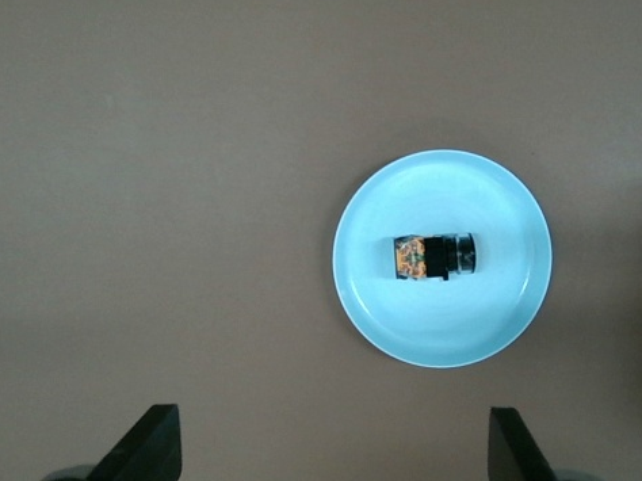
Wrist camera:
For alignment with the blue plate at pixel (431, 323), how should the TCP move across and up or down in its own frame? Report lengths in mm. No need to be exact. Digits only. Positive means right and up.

[66, -40]

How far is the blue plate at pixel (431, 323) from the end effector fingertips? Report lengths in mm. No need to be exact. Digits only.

309

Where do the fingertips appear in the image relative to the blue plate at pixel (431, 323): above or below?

below

